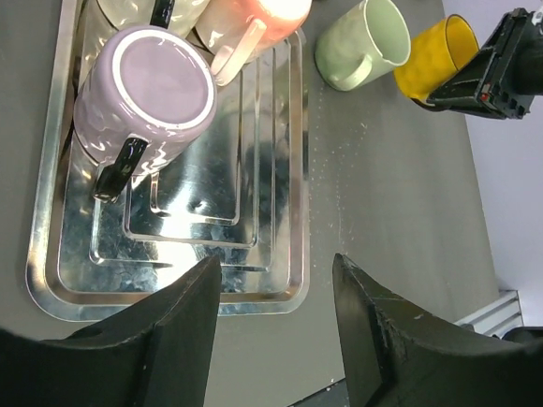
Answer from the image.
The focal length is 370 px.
right or left: where does the yellow mug at <444, 48> have to go to get to the metal tray at <229, 200>?
left
Image-space vertical direction of the yellow mug at <444, 48> relative to the metal tray at <229, 200>: up or down?
up
Would the fingertips overshoot the level of the yellow mug at <444, 48> were the gripper moved 86 centimetres forward along its axis? Answer yes or no.
yes
